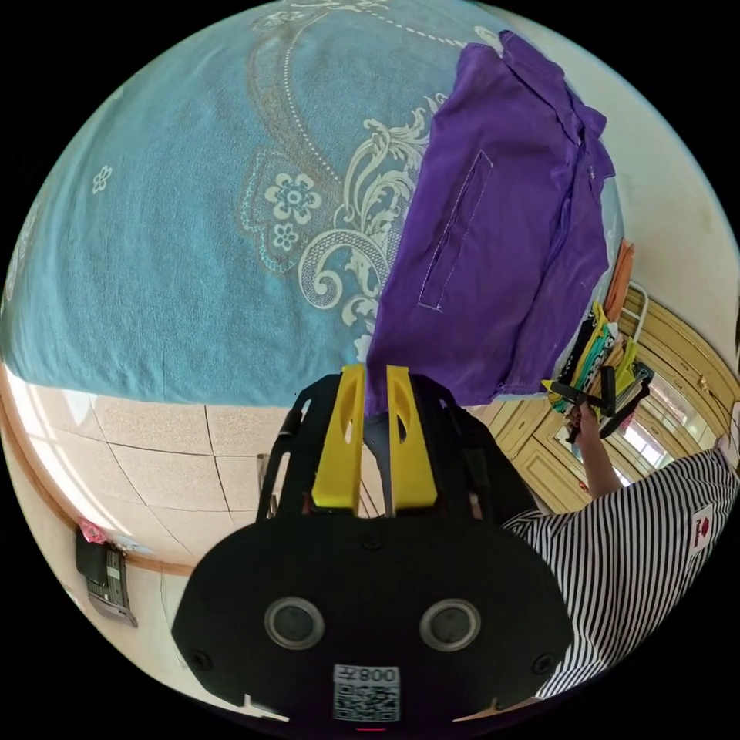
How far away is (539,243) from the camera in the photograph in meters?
0.268

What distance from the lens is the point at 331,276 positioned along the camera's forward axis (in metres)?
0.197

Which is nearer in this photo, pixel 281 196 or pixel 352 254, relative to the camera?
pixel 281 196

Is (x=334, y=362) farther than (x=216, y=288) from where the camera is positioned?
Yes

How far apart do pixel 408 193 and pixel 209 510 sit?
216.1 centimetres

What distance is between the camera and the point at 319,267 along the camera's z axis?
0.187m

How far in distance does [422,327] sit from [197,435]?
1.268 m

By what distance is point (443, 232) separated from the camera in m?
0.203

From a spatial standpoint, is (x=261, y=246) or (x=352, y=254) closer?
(x=261, y=246)

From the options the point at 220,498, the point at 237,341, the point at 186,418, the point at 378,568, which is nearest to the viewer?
the point at 378,568

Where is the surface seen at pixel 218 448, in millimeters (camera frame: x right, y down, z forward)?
(-890, 410, 1011)

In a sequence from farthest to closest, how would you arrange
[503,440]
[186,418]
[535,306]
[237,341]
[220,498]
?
[503,440] > [220,498] > [186,418] > [535,306] > [237,341]

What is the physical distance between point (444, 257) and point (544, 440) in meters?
2.472

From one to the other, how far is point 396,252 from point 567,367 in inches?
38.31

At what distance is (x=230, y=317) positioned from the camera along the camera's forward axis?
0.171 m

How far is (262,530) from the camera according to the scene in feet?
0.152

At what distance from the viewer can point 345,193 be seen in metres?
0.158

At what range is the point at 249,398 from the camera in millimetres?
222

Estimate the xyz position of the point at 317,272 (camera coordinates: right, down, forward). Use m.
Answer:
(-0.054, -0.100, 0.189)

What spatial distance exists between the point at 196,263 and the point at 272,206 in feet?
0.270

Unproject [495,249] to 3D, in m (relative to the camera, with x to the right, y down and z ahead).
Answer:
(0.165, -0.173, 0.236)

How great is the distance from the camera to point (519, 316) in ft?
1.133

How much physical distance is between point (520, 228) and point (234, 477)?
172.6 cm
